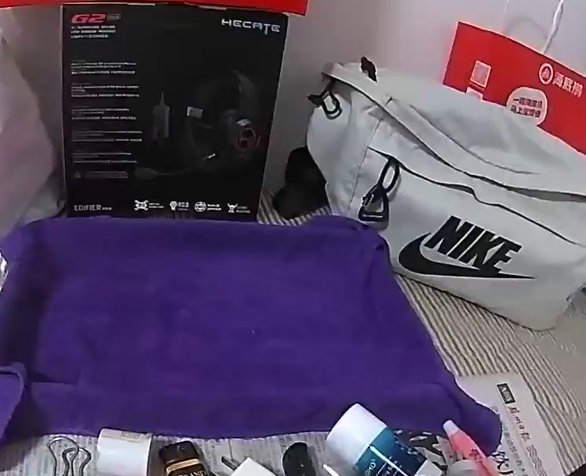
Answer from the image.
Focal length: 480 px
Which has more distance from the camera: the grey Nike bag at [476, 191] or the purple towel at [203, 324]? the grey Nike bag
What is the Euclidean distance between the grey Nike bag at [476, 191] and the black headset box at [175, 113]? 12.0 inches
What is the depth value of the white roll at [124, 453]? 9.4 inches
Point [196, 336] or the black headset box at [175, 113], farther from camera? the black headset box at [175, 113]
